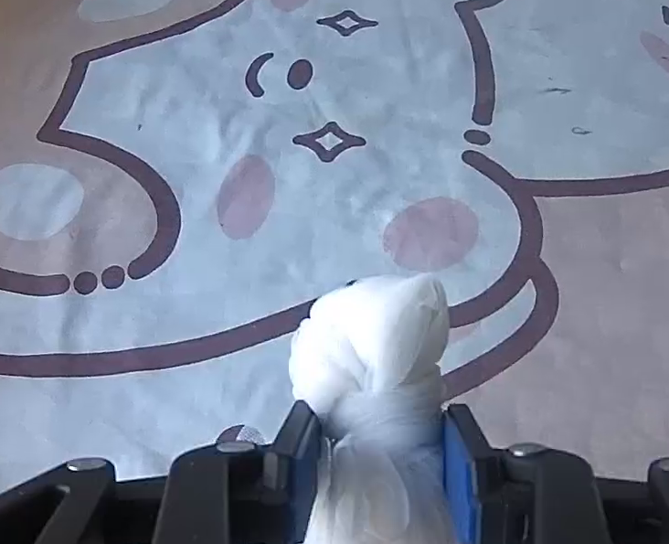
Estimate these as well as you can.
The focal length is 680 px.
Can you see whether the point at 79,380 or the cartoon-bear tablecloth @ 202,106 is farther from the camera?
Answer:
The cartoon-bear tablecloth @ 202,106
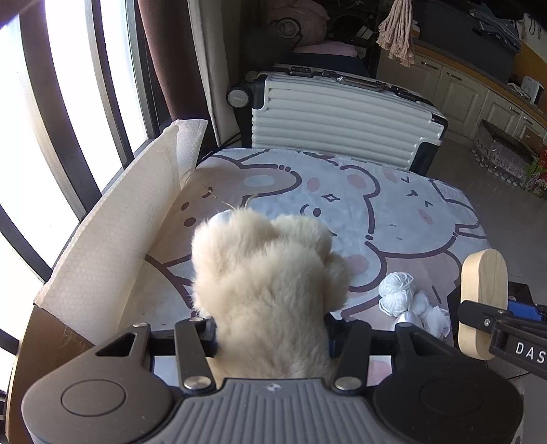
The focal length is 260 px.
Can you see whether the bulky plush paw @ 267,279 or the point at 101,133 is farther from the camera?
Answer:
The point at 101,133
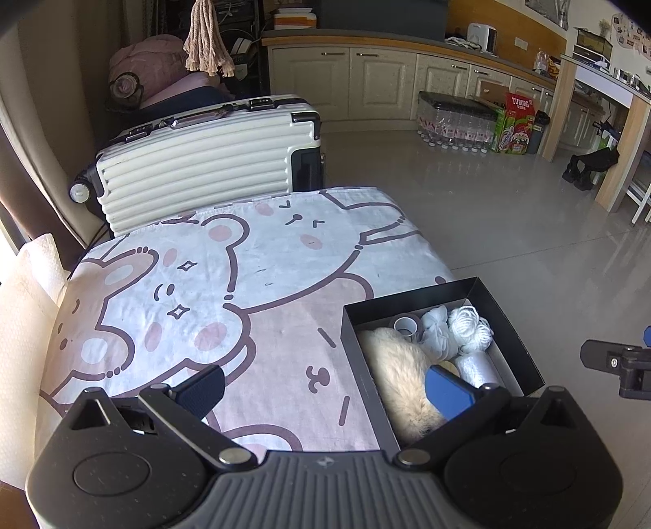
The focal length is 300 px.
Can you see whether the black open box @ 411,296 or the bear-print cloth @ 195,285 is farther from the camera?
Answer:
The bear-print cloth
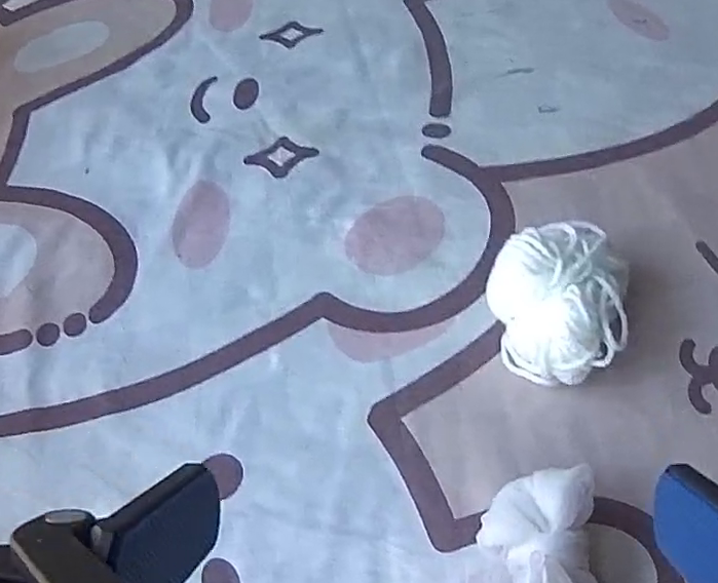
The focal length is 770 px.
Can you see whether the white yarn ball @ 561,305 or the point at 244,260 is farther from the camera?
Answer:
The point at 244,260
